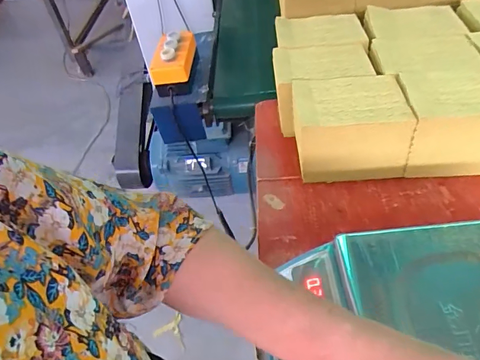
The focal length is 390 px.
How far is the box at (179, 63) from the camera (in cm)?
81.0
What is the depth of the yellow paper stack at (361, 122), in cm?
62.5
